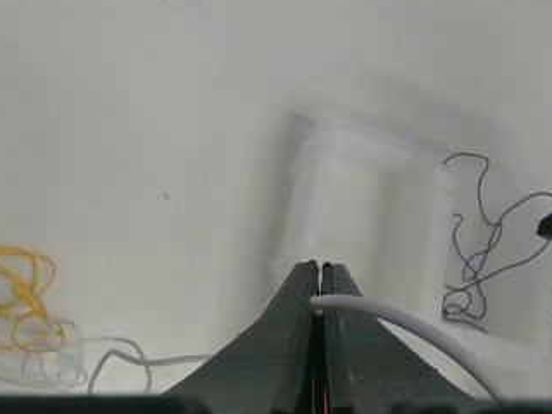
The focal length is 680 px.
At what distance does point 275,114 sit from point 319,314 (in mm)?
523

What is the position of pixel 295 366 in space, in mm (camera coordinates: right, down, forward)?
(3, 21, 90)

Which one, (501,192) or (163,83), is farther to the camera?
(501,192)

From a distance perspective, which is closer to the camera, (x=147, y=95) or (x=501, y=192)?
(x=147, y=95)

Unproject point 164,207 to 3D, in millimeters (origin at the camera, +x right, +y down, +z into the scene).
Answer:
(-91, 0, 565)

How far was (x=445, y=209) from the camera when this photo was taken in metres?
0.575

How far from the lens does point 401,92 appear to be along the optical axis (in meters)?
0.683

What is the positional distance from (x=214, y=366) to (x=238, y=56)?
558mm

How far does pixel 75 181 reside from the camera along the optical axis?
0.543m

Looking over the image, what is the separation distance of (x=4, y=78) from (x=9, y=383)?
0.231m

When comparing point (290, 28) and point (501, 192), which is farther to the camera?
point (501, 192)

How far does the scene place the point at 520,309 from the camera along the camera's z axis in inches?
26.45

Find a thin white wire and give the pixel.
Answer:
(413, 330)

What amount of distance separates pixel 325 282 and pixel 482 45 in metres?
0.678

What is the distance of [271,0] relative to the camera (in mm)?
650

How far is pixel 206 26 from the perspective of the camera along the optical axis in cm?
61.6

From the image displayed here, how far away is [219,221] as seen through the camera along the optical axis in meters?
0.580

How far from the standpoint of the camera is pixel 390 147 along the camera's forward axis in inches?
24.06
